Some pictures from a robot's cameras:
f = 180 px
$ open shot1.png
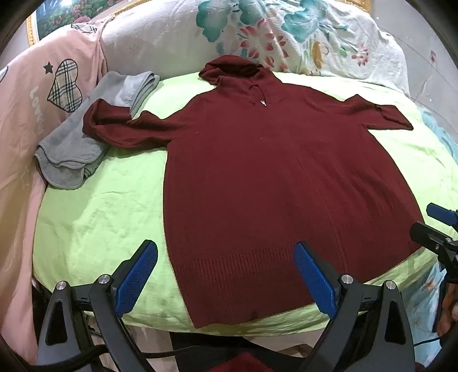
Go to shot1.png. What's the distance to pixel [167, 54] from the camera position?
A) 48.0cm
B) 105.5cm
A
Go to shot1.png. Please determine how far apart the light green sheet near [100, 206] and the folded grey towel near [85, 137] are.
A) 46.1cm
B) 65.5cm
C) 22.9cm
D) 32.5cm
C
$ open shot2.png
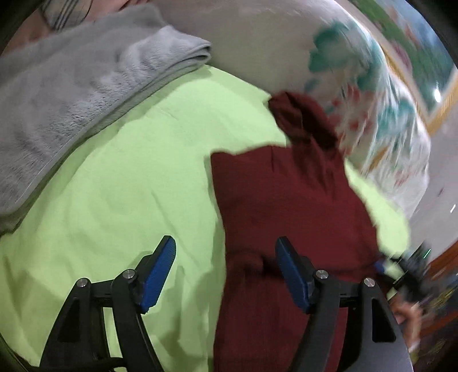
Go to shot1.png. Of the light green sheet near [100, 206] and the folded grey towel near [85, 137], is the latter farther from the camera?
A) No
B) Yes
B
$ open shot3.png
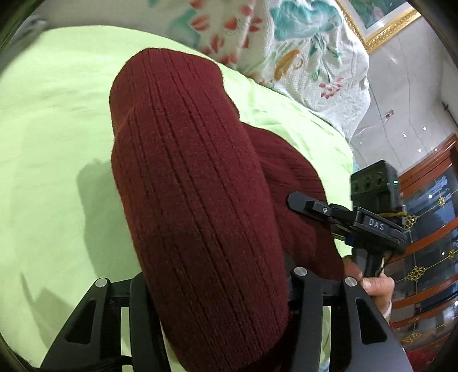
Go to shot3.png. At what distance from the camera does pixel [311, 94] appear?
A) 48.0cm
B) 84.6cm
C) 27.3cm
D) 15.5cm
A
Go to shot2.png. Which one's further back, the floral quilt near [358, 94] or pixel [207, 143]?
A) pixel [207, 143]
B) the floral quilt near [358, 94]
B
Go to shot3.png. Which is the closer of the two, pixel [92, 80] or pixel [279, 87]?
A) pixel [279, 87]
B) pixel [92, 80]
B
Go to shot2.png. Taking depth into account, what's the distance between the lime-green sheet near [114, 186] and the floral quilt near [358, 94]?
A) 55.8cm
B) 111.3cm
A
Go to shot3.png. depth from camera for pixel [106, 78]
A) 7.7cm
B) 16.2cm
B
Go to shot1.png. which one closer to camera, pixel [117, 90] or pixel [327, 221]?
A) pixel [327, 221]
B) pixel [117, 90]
A
